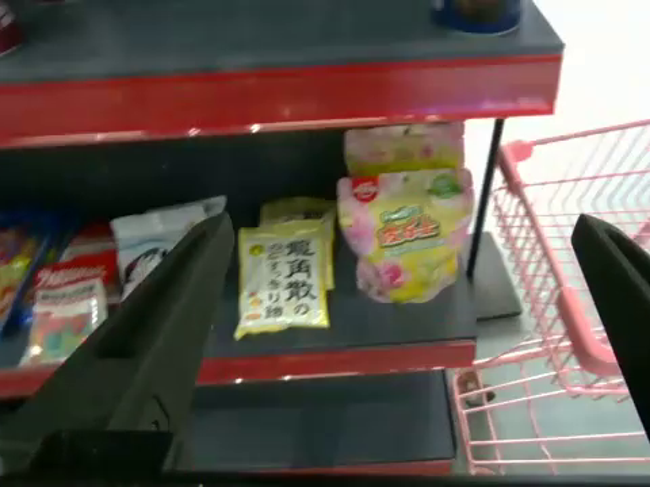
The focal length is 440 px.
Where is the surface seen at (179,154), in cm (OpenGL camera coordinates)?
(-22.6, 13.9, -72.1)

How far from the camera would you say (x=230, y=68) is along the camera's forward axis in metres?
0.291

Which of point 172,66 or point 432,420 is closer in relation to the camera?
point 172,66

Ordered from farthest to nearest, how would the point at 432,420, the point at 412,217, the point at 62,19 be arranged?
the point at 432,420
the point at 412,217
the point at 62,19

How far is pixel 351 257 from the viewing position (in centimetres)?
69.9

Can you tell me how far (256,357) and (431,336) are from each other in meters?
0.240

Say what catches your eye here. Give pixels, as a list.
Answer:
- pink cart (639, 232)

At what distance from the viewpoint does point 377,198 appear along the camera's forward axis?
549 mm

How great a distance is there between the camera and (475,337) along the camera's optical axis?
1.943ft

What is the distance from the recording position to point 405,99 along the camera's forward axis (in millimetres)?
289

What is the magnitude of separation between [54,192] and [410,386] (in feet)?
2.508

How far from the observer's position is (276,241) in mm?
704

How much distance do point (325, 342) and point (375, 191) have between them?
0.723ft

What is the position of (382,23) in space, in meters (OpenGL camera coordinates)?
(0.040, 0.153, -0.305)

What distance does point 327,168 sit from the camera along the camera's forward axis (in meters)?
0.737

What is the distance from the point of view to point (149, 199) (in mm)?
794

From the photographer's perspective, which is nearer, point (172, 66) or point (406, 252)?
point (172, 66)

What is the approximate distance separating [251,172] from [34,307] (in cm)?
36.8
